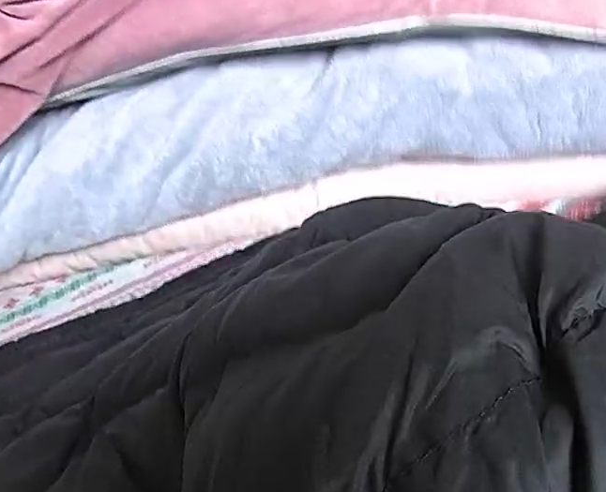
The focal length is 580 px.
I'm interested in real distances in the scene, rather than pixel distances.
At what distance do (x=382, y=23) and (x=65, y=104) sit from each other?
30.1cm

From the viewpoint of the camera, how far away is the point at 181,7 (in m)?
0.462

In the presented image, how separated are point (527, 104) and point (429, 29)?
10.7cm

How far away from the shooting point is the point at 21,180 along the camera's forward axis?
1.648 feet

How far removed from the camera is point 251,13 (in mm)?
465

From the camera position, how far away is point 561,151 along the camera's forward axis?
1.610 feet

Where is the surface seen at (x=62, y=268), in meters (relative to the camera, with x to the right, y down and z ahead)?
(-0.238, 0.017, 0.541)

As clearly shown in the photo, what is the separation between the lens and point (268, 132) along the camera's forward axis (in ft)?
1.649

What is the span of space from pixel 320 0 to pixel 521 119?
0.199 metres

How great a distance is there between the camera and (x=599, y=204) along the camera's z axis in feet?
1.659

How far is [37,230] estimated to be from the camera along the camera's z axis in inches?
20.28

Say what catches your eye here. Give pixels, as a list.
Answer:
- black coat (340, 411)

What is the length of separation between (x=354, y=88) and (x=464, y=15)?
119 millimetres

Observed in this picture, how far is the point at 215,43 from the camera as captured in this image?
48.0 centimetres

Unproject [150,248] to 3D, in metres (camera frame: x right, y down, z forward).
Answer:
(-0.144, 0.001, 0.536)
